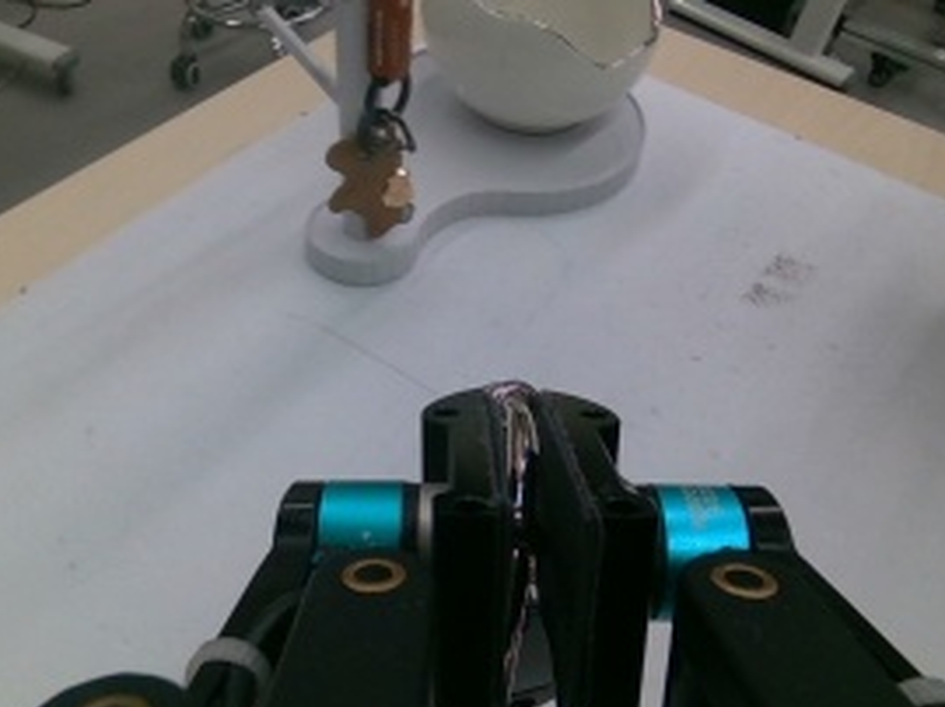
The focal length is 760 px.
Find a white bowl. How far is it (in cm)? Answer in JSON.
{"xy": [540, 61], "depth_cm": 38.3}
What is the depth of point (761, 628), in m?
0.064
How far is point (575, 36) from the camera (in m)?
0.461
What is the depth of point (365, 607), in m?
0.066
